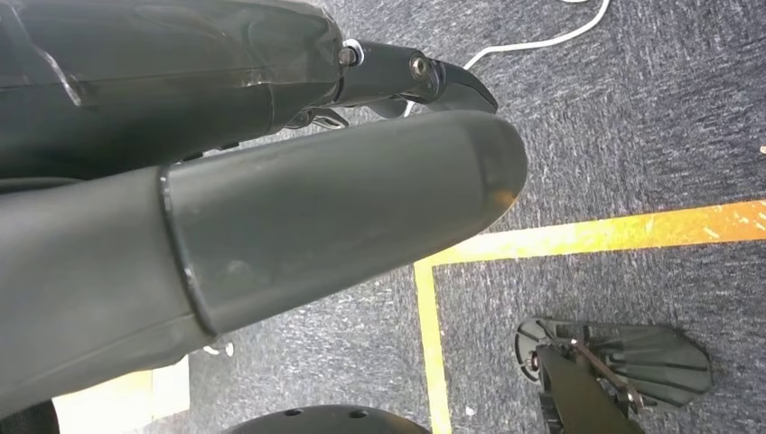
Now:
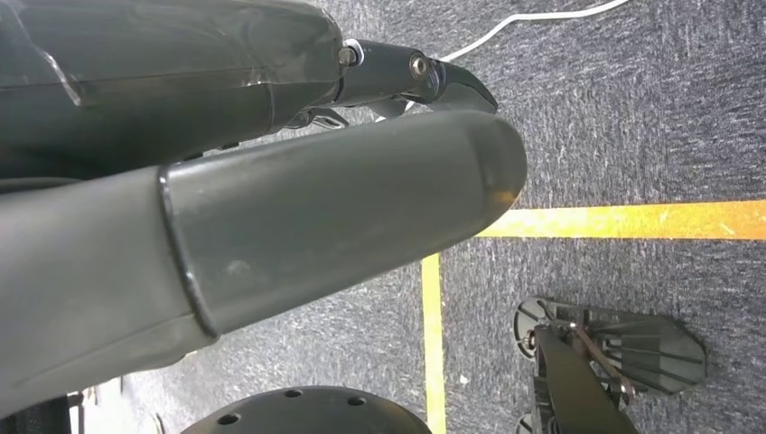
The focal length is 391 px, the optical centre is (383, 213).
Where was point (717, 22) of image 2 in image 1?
[673, 42]
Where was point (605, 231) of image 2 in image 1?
[595, 245]
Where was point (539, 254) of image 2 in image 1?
[533, 274]
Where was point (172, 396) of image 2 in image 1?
out of view
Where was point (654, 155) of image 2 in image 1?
[633, 168]
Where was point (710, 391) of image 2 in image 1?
[719, 400]
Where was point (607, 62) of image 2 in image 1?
[578, 85]
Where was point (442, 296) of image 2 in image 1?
[440, 325]
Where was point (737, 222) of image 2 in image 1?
[720, 226]
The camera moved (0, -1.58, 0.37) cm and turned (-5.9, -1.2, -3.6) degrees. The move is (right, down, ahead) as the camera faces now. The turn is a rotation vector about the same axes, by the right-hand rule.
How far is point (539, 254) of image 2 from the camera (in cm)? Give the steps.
Same point in image 1: (533, 274)
Lens distortion: small
Corrected for the turn = (533, 274) rotated by (5.9, 1.2, 3.6) degrees = (538, 243)
Parallax in y = 243 − 254 = -11 px
Pixels from centre = 243 − 213 = 30 px
Depth = (focal length × move down − pixels from centre × move ahead) ÷ parallax = (391 × (-1.58) − 30 × 0.37) ÷ (-11) = (-617.78 − 11.1) ÷ (-11) = -628.88 ÷ (-11) = 57.2 cm
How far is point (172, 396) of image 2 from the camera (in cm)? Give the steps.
Same point in image 1: out of view, so can't triangulate
Depth ≈ 162.1 cm
